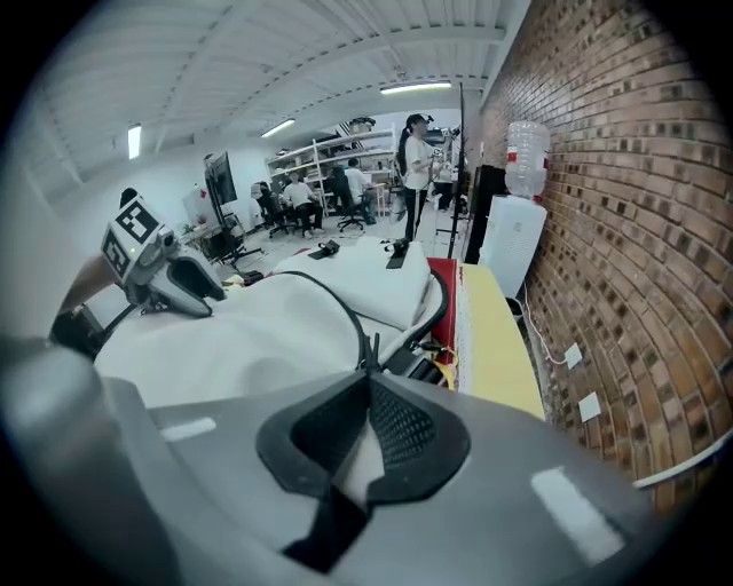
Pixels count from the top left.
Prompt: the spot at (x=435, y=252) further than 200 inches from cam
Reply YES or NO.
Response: NO

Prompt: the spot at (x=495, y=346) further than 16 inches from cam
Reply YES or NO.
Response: NO

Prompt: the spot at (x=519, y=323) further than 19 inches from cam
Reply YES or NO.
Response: YES

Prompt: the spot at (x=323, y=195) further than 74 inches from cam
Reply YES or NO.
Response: YES

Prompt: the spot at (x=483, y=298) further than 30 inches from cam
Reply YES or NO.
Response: NO

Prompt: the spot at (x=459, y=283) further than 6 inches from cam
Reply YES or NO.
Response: YES

